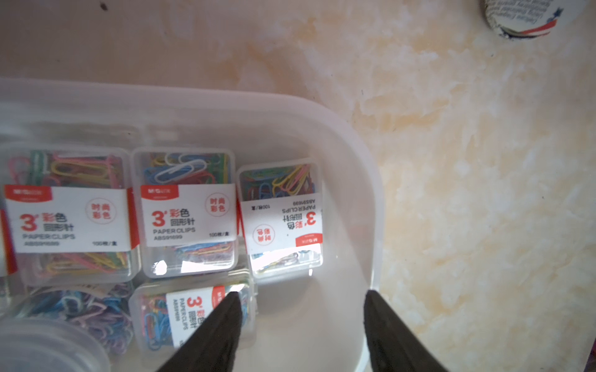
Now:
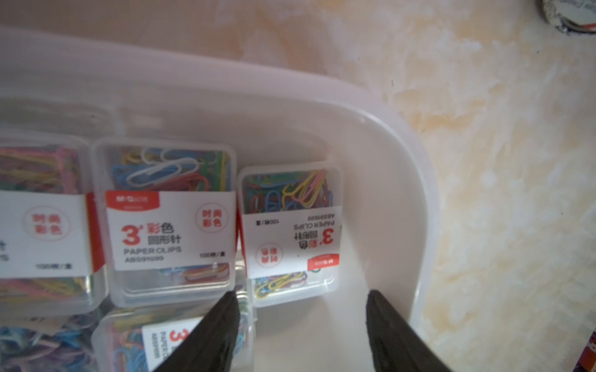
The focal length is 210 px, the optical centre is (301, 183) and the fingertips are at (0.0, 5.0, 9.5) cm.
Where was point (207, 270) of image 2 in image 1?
[215, 247]
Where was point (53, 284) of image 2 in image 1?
[103, 259]
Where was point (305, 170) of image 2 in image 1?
[291, 165]
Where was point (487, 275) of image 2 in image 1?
[475, 259]
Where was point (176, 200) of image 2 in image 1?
[191, 191]
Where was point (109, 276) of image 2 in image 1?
[142, 253]
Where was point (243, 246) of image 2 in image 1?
[243, 227]
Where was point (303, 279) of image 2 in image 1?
[294, 257]
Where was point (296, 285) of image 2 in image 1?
[289, 263]
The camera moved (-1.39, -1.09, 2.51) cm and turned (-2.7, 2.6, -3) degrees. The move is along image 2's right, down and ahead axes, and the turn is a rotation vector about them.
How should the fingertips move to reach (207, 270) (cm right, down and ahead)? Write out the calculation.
In image 1: (215, 247)
Lens distortion: small
Without the rotation = (215, 247) rotated by (2.7, -2.6, 3) degrees = (202, 233)
Parallax in y = 233 - 270 = -37 px
Pixels from centre = 233 - 183 = 50 px
Depth = (focal length · move down - pixels from centre · move ahead) / parallax = (210 · (-1.09) - 50 · 2.51) / (-37) = (-228.9 - 125.5) / (-37) = -354.4 / (-37) = 9.6 cm
Right of the camera ≈ -4.3 cm
Down from the camera ≈ 3.7 cm
Offset = (right, down, depth) - fingertips = (-4.3, 3.7, 9.6) - (0.0, 5.0, 9.5) = (-4.3, -1.3, 0.1) cm
Between the fingers? maybe
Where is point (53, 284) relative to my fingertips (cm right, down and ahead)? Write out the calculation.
In image 1: (103, 259)
Lens distortion: small
Without the rotation = (103, 259) rotated by (2.7, -2.6, 3) degrees = (84, 240)
Parallax in y = 240 - 284 = -44 px
Pixels from centre = 240 - 183 = 57 px
Depth = (focal length · move down - pixels from centre · move ahead) / parallax = (210 · (-1.09) - 57 · 2.51) / (-44) = (-228.9 - 143.07) / (-44) = -371.97 / (-44) = 8.5 cm
Right of the camera ≈ -10.1 cm
Down from the camera ≈ 3.8 cm
Offset = (right, down, depth) - fingertips = (-10.1, 3.8, 8.5) - (0.0, 5.0, 9.5) = (-10.1, -1.2, -1.0) cm
Between the fingers? no
